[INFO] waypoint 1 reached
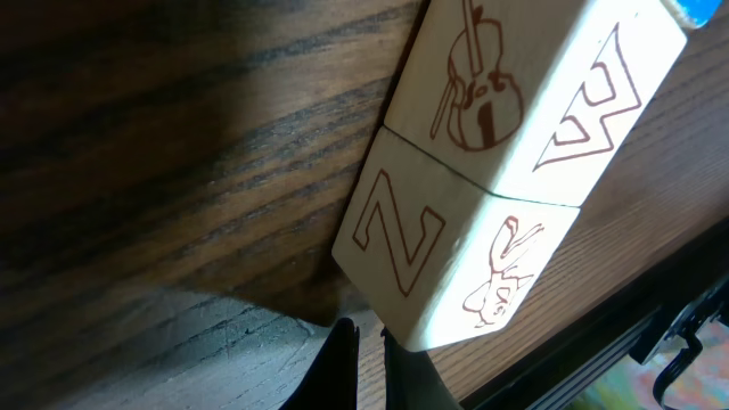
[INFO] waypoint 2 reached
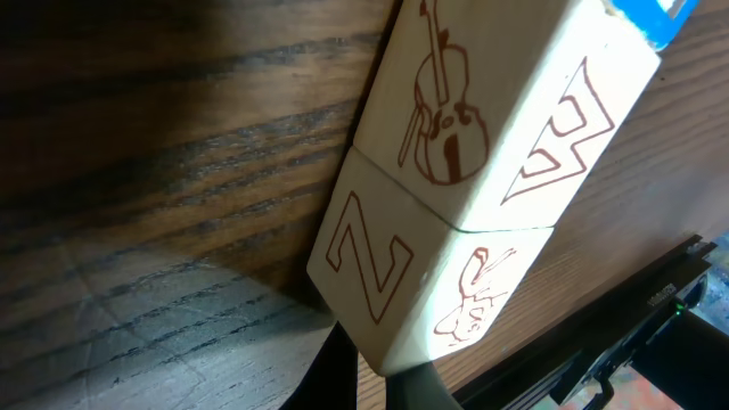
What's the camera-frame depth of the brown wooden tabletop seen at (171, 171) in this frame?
54 millimeters
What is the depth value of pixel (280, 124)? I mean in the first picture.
61 millimeters
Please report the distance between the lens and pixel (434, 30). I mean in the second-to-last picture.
60 millimeters
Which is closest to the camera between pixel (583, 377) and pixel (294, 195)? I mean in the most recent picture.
pixel (294, 195)
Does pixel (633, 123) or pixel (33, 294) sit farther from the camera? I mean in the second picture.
pixel (633, 123)
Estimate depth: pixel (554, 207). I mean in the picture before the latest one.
61 millimeters
